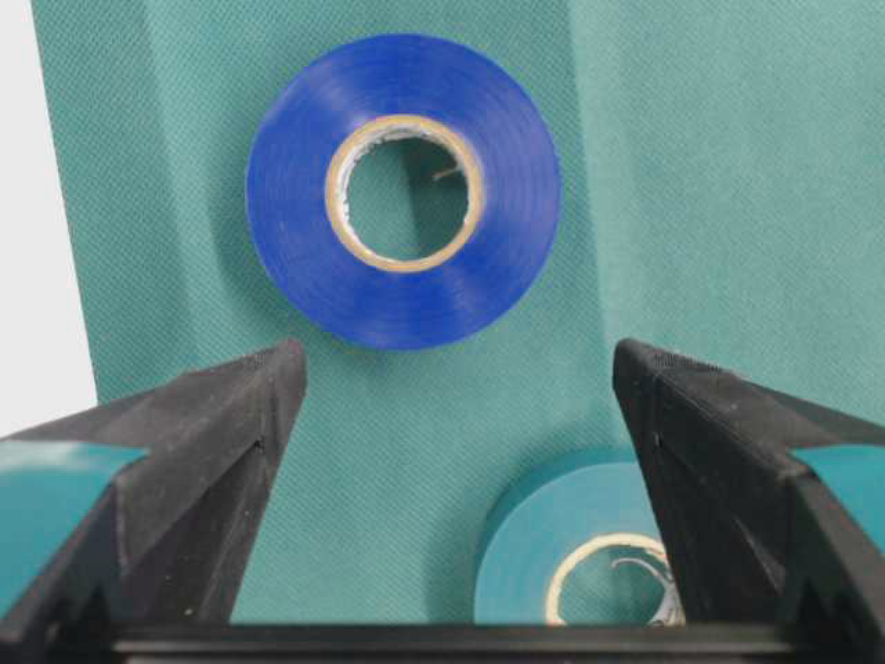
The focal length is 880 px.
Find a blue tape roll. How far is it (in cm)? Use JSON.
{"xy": [389, 76], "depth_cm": 20.6}
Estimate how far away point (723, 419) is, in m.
0.11
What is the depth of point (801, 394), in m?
0.23
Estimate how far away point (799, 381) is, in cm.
22.9
